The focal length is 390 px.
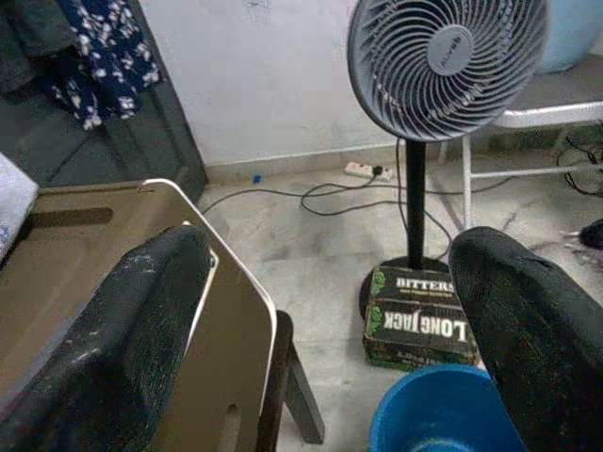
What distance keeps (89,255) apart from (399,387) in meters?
0.521

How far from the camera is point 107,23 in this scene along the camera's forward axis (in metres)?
0.889

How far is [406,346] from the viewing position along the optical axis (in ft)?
2.562

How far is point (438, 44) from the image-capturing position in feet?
1.604

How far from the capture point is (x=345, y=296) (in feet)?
3.403

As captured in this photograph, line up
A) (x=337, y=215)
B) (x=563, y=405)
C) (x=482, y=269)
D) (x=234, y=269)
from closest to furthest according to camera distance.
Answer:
(x=563, y=405) → (x=482, y=269) → (x=234, y=269) → (x=337, y=215)

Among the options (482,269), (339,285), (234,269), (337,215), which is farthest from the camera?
(337,215)

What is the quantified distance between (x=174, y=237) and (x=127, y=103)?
86.9cm

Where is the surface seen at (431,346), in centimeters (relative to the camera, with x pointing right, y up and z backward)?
(25.7, -24.0, -76.3)

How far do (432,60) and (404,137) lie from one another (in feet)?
0.352

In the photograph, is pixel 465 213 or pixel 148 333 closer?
pixel 148 333

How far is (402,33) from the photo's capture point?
489 mm

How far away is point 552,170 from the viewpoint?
1038mm

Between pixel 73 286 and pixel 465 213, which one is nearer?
pixel 73 286

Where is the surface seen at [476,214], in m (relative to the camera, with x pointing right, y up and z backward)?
(0.536, 0.037, -1.183)

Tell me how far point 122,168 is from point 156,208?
807mm

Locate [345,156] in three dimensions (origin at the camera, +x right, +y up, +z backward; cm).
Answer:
(15.6, 26.0, -143.4)

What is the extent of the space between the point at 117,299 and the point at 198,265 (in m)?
0.034

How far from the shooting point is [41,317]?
23.5 centimetres

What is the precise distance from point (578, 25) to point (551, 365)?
47.24 inches

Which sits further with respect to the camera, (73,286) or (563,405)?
(73,286)

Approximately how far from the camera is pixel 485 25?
486 mm

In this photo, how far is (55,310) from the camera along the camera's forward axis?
0.764ft
